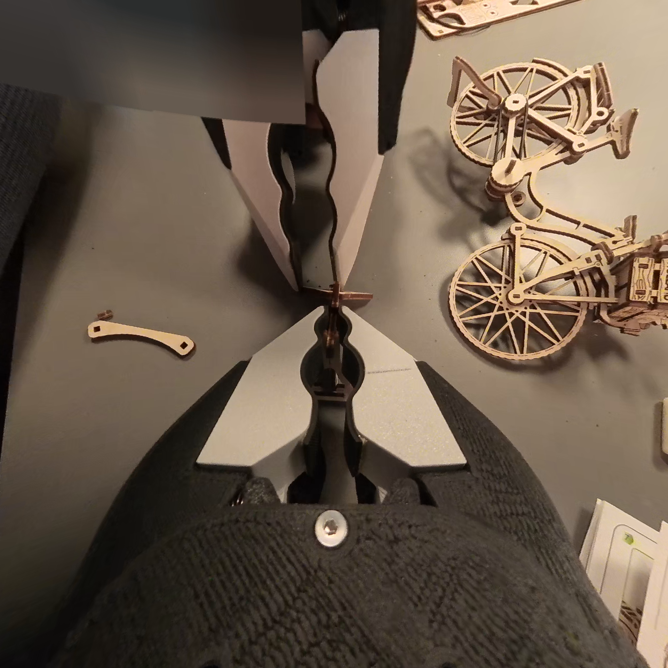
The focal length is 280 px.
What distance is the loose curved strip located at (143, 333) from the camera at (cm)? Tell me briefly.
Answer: Estimated at 14.8 cm.
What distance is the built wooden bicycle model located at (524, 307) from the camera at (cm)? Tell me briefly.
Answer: Estimated at 14.9 cm.
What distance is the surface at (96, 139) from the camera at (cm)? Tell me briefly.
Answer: Estimated at 19.1 cm.
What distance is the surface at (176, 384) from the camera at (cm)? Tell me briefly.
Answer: Estimated at 14.4 cm.
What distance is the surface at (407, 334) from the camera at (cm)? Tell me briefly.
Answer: Estimated at 15.5 cm.
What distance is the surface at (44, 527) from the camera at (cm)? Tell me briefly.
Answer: Estimated at 12.4 cm.
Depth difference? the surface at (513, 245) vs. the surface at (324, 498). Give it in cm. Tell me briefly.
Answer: About 2.4 cm.
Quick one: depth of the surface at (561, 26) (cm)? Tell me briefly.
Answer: Approximately 24.0 cm.
